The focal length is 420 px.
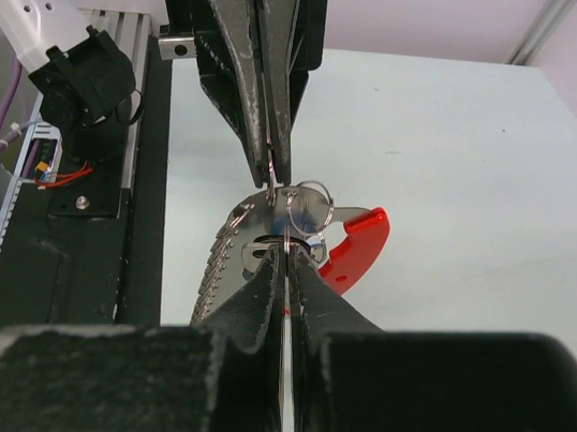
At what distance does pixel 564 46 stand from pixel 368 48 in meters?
0.367

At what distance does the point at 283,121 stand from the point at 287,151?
0.038ft

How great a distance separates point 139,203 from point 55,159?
117mm

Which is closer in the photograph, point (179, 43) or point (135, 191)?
point (179, 43)

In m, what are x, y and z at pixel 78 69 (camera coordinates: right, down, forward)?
(-0.201, -0.141, 0.397)

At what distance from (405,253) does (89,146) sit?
39.5 cm

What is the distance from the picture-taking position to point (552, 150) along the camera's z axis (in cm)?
68.9

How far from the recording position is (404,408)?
0.101 feet

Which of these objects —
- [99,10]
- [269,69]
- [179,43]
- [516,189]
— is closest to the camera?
[269,69]

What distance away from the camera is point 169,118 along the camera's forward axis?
1.902 feet

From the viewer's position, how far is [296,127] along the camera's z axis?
61.3cm

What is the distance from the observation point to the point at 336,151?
59.9cm

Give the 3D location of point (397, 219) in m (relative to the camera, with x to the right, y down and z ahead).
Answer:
(0.142, 0.004, 0.549)

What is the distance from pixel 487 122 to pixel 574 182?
163 mm

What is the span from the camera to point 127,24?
676 mm

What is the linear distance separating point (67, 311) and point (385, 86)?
1.894ft

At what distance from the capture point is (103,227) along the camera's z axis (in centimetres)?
45.9

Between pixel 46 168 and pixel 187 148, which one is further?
pixel 187 148

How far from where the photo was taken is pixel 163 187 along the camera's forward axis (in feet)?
1.686

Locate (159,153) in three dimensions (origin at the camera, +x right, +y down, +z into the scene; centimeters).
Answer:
(-16.7, -8.1, 54.2)

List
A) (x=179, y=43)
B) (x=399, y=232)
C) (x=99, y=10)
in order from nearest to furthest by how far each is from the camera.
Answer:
(x=179, y=43)
(x=399, y=232)
(x=99, y=10)

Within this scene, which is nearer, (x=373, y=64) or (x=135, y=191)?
(x=135, y=191)

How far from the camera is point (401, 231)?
539 millimetres
